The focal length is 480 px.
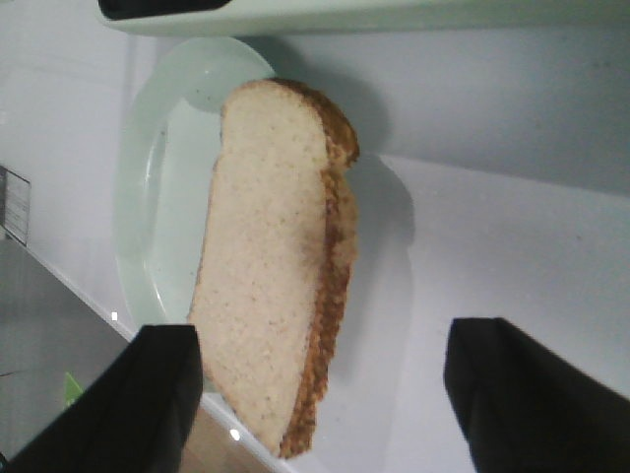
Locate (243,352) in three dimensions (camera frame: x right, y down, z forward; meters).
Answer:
(-0.029, 0.053, 0.203)

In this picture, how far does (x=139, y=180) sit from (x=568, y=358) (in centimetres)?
26.6

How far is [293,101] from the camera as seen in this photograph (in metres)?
0.180

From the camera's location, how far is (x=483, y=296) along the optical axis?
0.561 ft

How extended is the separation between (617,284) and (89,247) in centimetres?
37.8

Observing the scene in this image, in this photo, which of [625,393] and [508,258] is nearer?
[625,393]

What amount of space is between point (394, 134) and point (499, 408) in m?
0.135

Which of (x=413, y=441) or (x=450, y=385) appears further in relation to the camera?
(x=413, y=441)

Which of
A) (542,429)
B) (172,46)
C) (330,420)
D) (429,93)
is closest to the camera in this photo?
(542,429)

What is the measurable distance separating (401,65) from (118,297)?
10.86 inches

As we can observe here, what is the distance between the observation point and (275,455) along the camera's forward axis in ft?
0.569

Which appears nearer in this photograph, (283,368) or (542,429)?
(542,429)

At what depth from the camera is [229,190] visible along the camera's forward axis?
0.733 feet

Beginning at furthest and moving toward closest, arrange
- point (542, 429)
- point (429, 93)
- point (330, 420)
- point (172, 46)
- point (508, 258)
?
point (172, 46)
point (330, 420)
point (429, 93)
point (508, 258)
point (542, 429)

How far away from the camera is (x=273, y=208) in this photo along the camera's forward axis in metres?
0.194

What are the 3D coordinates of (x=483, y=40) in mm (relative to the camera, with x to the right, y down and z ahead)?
(60, -65, 171)

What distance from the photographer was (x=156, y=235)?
31.9 cm

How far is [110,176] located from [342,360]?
0.253m

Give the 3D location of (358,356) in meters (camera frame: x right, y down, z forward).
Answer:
(0.020, 0.056, 0.208)

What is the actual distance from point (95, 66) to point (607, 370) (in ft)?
1.302

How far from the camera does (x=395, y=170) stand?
19.5 cm

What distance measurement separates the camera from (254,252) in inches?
8.02

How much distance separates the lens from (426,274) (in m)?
0.186
